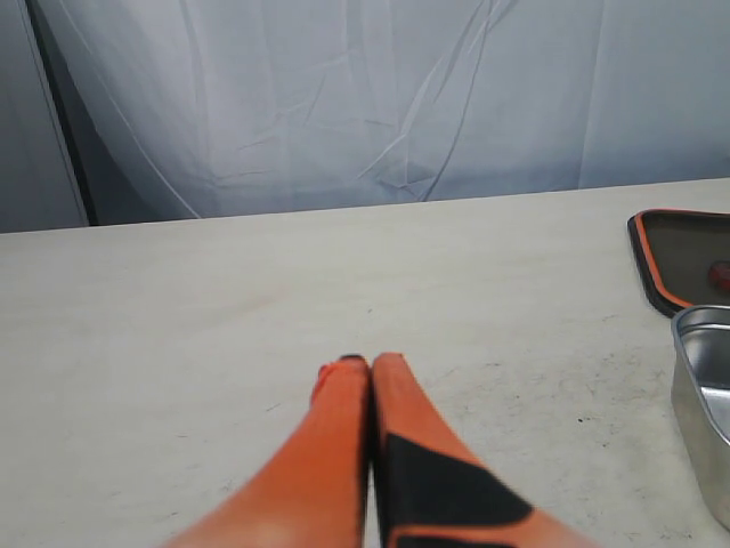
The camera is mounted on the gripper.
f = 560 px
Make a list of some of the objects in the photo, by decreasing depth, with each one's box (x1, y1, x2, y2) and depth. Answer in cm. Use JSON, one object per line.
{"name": "black tray", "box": [628, 209, 730, 317], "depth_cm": 56.2}
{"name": "red object", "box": [708, 260, 730, 292], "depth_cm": 50.9}
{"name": "silver metal container", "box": [672, 306, 730, 529], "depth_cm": 31.6}

